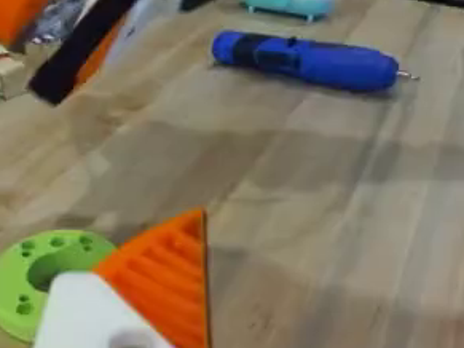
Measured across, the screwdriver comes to four centimetres.
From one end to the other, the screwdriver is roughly twenty-one centimetres.
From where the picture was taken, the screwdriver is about sixty-two centimetres away.
